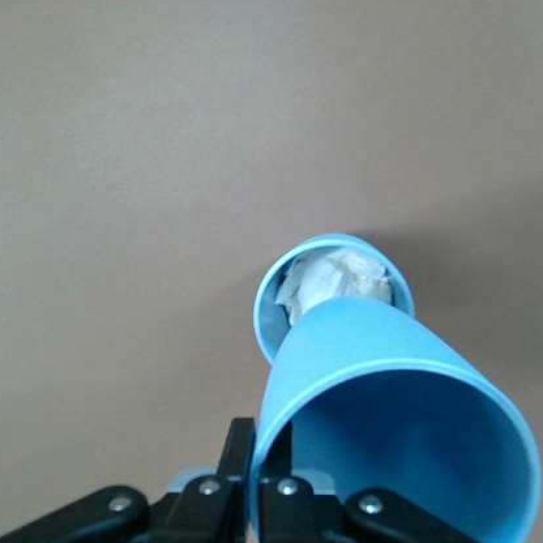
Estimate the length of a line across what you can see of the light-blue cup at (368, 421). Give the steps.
Physical span: about 7.3 cm
Edge pixels: (261, 410), (532, 438)
Span in pixels = sqrt((532 - 261)^2 + (438 - 410)^2) = 272 px
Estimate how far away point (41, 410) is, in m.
0.387
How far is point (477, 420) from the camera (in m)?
0.166
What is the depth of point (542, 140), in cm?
32.3
